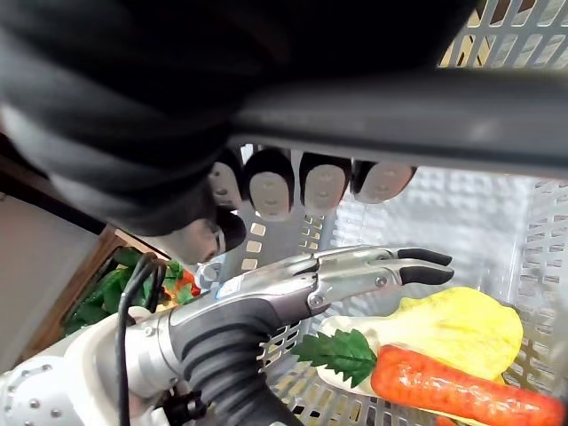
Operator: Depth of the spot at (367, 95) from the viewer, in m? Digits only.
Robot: 0.055
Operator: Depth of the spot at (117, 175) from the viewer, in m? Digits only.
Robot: 0.059
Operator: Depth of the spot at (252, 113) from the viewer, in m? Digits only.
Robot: 0.062
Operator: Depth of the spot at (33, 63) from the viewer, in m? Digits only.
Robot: 0.043
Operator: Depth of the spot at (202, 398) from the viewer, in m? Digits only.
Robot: 0.152
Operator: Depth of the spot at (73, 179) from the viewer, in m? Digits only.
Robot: 0.060
